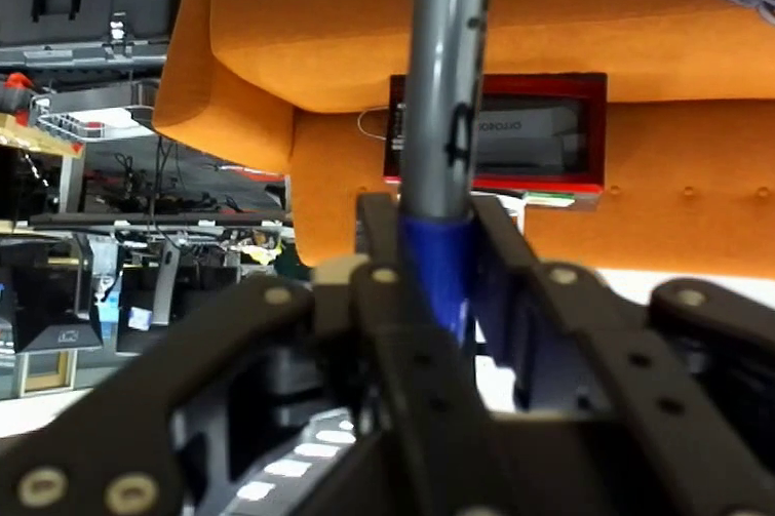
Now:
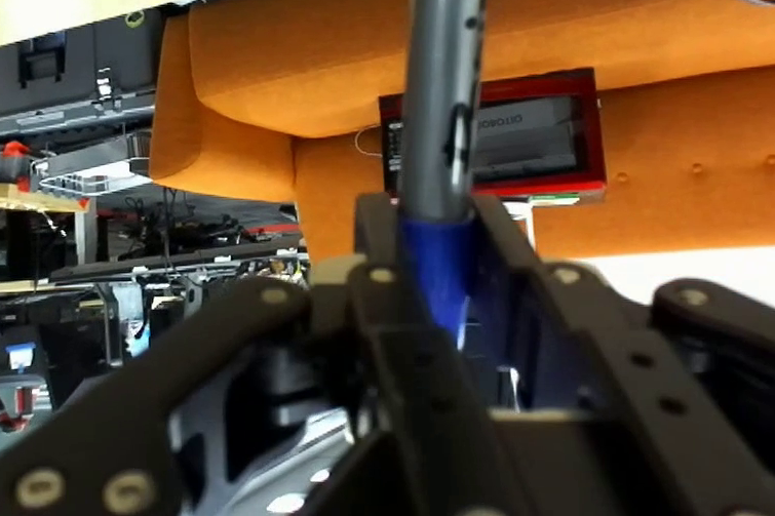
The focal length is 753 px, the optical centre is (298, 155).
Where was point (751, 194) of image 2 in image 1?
[739, 223]
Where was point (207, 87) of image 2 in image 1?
[223, 41]
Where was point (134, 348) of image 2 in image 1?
[103, 303]
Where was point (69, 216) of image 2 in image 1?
[56, 163]
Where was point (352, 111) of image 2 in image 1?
[361, 87]
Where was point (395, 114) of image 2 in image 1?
[401, 97]
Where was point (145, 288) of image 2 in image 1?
[122, 245]
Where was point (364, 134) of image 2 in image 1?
[368, 115]
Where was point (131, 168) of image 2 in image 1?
[133, 116]
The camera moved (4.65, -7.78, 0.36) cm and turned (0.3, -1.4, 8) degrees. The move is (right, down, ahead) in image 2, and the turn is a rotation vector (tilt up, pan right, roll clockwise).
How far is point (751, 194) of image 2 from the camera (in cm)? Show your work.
Match in image 1: (739, 223)
Lens distortion: small
Without the rotation = (739, 223) rotated by (-0.3, 1.4, -8) degrees = (770, 164)
Disparity in y = 164 - 194 = -30 px
Pixels from centre = 164 - 155 = 9 px
Depth = (focal length * move down - pixels from centre * move ahead) / disparity = (753 * (-7.78) - 9 * 0.36) / (-30) = (-5858.34 - 3.24) / (-30) = -5861.58 / (-30) = 195.4 cm
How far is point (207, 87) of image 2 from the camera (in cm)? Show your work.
Match in image 1: (223, 41)
Lens distortion: small
Without the rotation = (223, 41) rotated by (-0.3, 1.4, -8) degrees = (227, 56)
Disparity in y = 56 - 87 = -31 px
Pixels from centre = 56 - 155 = -99 px
Depth = (focal length * move down - pixels from centre * move ahead) / disparity = (753 * (-7.78) - (-99) * 0.36) / (-31) = (-5858.34 - (-35.64)) / (-31) = -5822.7 / (-31) = 187.8 cm
